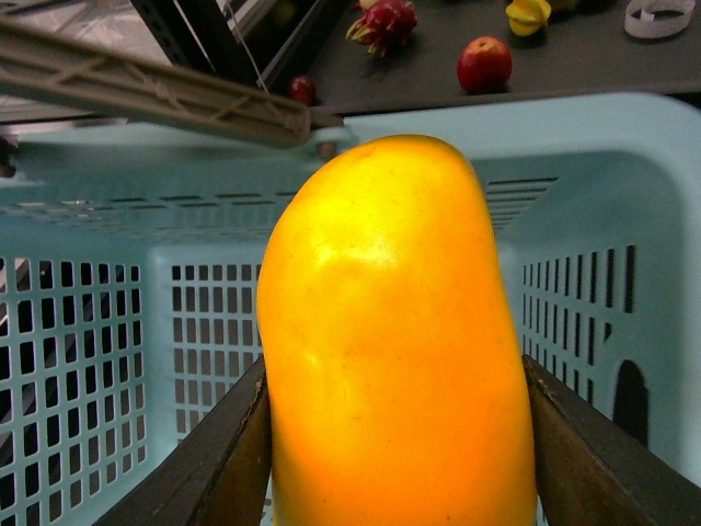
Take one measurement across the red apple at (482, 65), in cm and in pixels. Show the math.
Real size ≈ 9.0 cm
Endpoints: (457, 65), (512, 65)
Size in the image = 512 - 457 = 55 px
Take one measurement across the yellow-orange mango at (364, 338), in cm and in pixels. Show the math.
Real size ≈ 4.9 cm
Endpoints: (261, 347), (514, 326)
Size in the image = sqrt((514 - 261)^2 + (347 - 326)^2) = 254 px
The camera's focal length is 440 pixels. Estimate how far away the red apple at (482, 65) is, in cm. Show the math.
Depth = focal length * real size / size in the image = 440 * 9.0 / 55 = 72.0 cm
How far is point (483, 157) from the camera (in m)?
0.144
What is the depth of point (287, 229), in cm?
8.3
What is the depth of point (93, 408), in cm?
35.6
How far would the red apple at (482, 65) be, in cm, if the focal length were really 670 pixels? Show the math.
Depth = focal length * real size / size in the image = 670 * 9.0 / 55 = 109.6 cm
